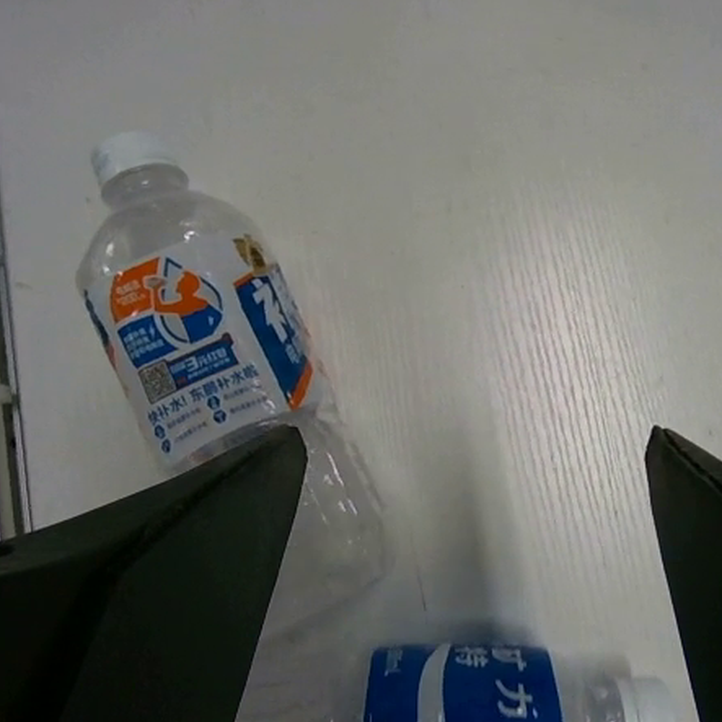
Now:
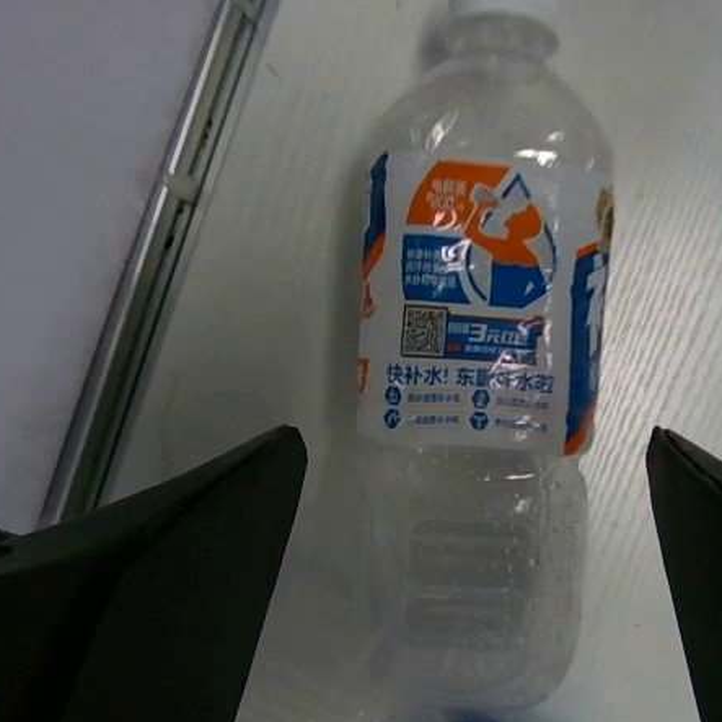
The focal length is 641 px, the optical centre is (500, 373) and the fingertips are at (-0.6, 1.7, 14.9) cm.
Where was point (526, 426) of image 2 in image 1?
[252, 403]
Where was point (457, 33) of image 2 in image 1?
[113, 197]
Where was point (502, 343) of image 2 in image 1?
[210, 361]
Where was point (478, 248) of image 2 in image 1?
[167, 314]
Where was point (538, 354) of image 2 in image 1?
[237, 356]
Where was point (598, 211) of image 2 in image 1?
[241, 253]
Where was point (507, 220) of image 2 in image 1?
[176, 288]
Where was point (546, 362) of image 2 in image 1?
[245, 358]
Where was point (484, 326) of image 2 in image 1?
[193, 357]
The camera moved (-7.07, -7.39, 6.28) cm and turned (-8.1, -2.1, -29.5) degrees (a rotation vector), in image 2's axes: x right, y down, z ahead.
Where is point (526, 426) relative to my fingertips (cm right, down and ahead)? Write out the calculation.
Same point in image 1: (252, 403)
Lens distortion: small
Without the rotation = (252, 403) rotated by (8.1, 2.1, 29.5) degrees = (314, 195)
Disparity in y = 195 − 426 = -231 px
Pixels from centre = 195 − 373 = -178 px
Depth = (focal length × move down − pixels from centre × move ahead) / disparity = (641 × (-7.39) − (-178) × 6.28) / (-231) = (-4736.99 − (-1117.84)) / (-231) = -3619.15 / (-231) = 15.7 cm
Right of the camera = (x − centre x) × depth / focal length = (526 − 500) × 15.7 / 641 = 0.6 cm
Down from the camera = (y − centre y) × depth / focal length = (426 − 373) × 15.7 / 641 = 1.3 cm
From the fingertips = (right, down, depth) − fingertips = (0.6, 1.3, 15.7) − (-0.6, 1.7, 14.9) = (1.2, -0.4, 0.8) cm
If I closed now, would that point be between the fingertips? maybe
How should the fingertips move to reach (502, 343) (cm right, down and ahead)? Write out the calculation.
Same point in image 1: (210, 361)
Lens distortion: small
Without the rotation = (210, 361) rotated by (8.1, 2.1, 29.5) degrees = (296, 136)
Disparity in y = 136 − 343 = -207 px
Pixels from centre = 136 − 373 = -237 px
Depth = (focal length × move down − pixels from centre × move ahead) / disparity = (641 × (-7.39) − (-237) × 6.28) / (-207) = (-4736.99 − (-1488.36)) / (-207) = -3248.63 / (-207) = 15.7 cm
Right of the camera = (x − centre x) × depth / focal length = (502 − 500) × 15.7 / 641 = 0.0 cm
Down from the camera = (y − centre y) × depth / focal length = (343 − 373) × 15.7 / 641 = -0.7 cm
From the fingertips = (right, down, depth) − fingertips = (0.0, -0.7, 15.7) − (-0.6, 1.7, 14.9) = (0.6, -2.4, 0.8) cm
If I closed now, would that point be between the fingertips? no
